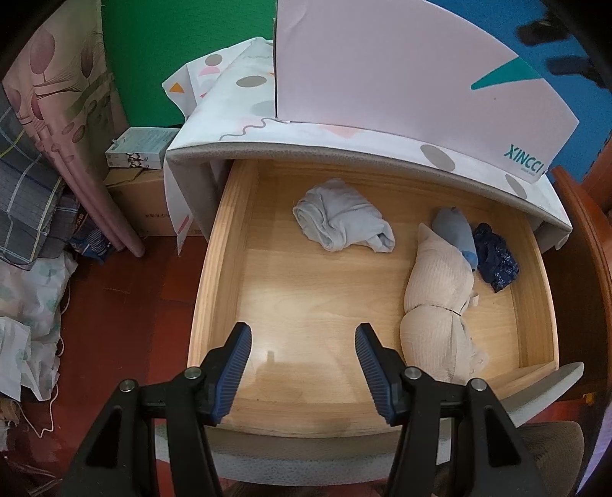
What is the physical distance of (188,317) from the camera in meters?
0.531

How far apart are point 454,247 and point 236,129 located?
238mm

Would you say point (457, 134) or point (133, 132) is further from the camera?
point (133, 132)

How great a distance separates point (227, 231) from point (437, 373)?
8.40 inches

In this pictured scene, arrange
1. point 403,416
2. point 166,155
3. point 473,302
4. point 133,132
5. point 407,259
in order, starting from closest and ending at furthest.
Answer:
point 403,416, point 166,155, point 473,302, point 407,259, point 133,132

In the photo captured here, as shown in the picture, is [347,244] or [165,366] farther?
[165,366]

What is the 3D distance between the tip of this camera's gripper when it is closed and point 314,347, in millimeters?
100

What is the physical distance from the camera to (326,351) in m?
0.217

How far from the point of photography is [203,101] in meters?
0.169

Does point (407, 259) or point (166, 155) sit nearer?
point (166, 155)

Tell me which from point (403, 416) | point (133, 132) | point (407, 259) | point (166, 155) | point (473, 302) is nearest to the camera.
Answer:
point (403, 416)

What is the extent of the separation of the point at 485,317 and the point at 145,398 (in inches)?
13.96

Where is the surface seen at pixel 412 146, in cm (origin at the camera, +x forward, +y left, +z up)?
(15.0, -8.4, 8.9)

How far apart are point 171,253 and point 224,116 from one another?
550mm

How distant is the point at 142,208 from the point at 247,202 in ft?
1.438

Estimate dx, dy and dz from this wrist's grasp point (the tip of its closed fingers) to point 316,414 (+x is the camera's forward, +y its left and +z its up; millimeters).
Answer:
(9, -10, -71)

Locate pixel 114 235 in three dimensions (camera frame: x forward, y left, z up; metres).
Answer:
(0.495, 0.520, 0.076)

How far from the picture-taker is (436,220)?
277 millimetres

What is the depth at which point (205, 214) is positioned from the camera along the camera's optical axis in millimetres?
218

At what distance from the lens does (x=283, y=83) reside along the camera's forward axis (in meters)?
0.123

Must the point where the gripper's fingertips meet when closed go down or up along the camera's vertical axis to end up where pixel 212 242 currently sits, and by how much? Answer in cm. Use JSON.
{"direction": "up", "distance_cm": 5.1}

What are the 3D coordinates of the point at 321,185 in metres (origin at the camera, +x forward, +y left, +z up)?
(0.258, -0.022, 0.089)

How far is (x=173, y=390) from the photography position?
0.202 feet

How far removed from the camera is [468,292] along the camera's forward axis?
19.3 cm

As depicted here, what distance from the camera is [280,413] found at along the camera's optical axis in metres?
0.135

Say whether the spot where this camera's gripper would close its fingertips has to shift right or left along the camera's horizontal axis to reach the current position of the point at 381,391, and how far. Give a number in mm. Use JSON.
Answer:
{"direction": "right", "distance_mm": 29}

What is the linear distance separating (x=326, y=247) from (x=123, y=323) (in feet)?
2.016
